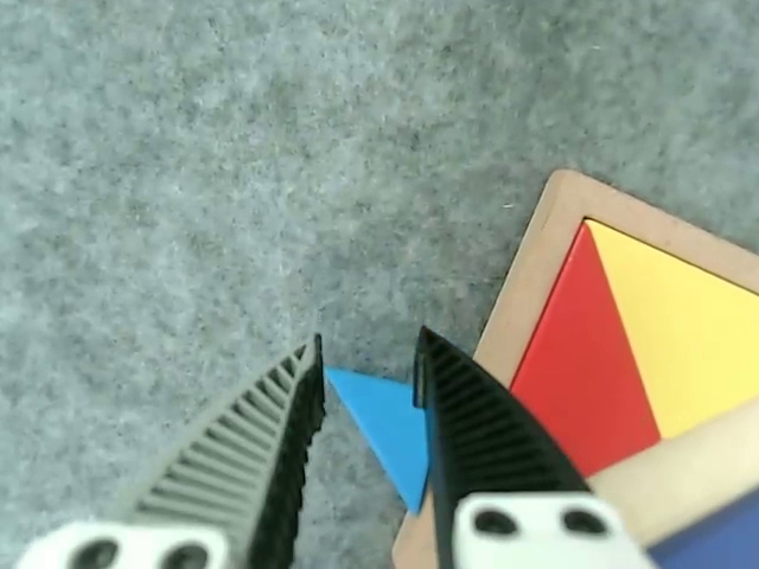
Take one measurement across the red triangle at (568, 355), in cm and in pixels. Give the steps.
Real size: about 3.2 cm
Edges: (517, 373), (626, 336)
Size in pixels = sqrt((626 - 517)^2 + (373 - 336)^2) = 115 px
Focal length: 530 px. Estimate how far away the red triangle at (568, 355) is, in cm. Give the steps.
Depth = focal length * real size / size in pixels = 530 * 3.2 / 115 = 14.7 cm
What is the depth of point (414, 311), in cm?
15.1
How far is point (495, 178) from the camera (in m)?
0.15
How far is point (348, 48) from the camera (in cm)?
14.4
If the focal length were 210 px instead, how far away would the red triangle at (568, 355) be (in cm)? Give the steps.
Depth = focal length * real size / size in pixels = 210 * 3.2 / 115 = 5.8 cm
